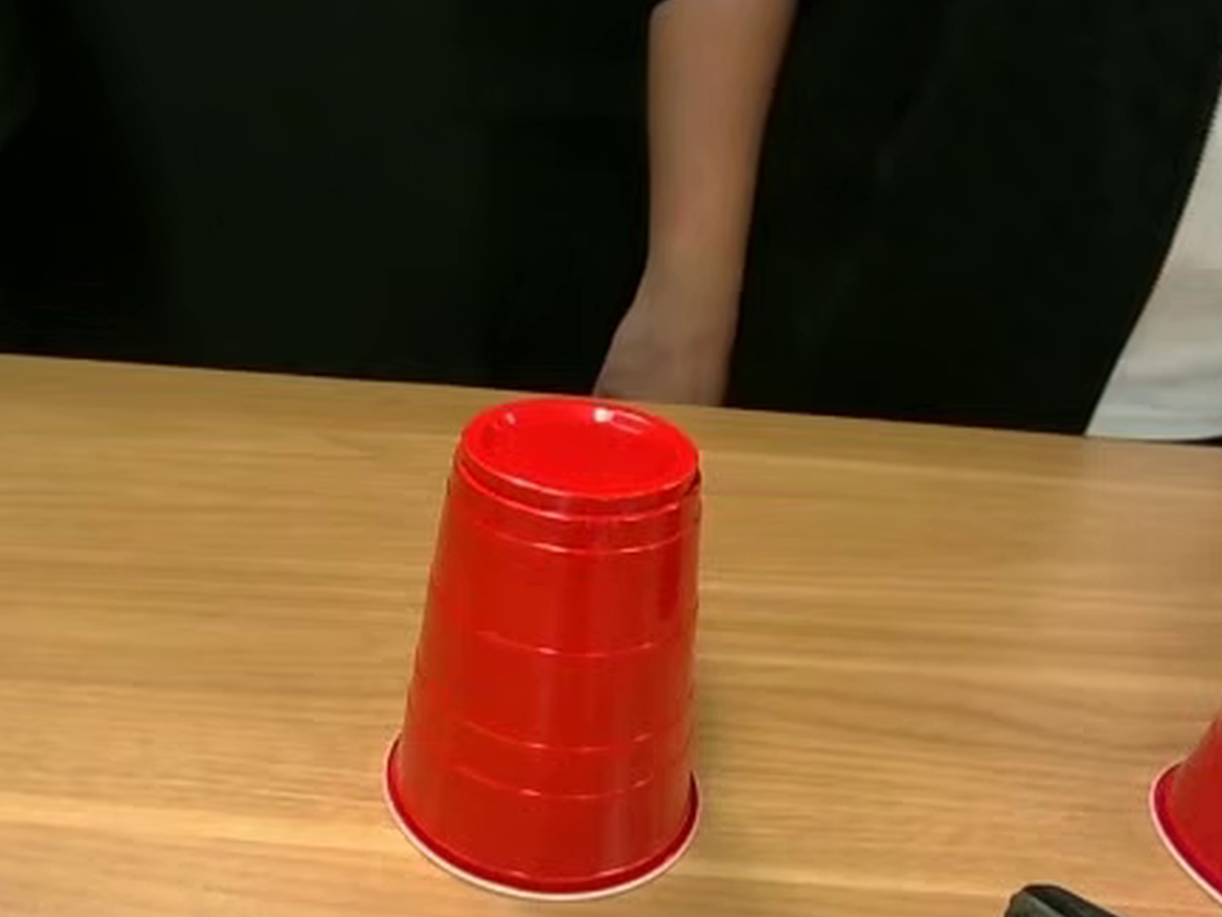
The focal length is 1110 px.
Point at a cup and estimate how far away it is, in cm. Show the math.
Location: (541, 762)
Edge pixels: (541, 400), (541, 895)
Apparent span = 895 - 400 = 495 px
Actual span: about 13.4 cm
Depth = focal length * actual span / apparent span = 1110 * 13.4 / 495 = 30.0 cm
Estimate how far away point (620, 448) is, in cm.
28.1
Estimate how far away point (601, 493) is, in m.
0.259
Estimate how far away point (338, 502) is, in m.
0.489
